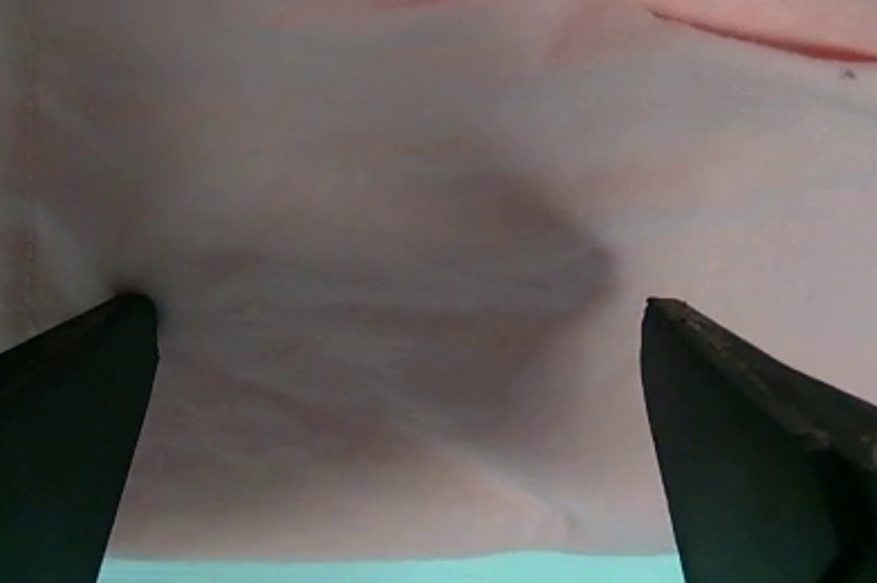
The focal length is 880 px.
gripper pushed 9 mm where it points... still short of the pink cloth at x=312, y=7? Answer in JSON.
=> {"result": true}
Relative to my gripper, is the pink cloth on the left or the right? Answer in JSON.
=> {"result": "left"}
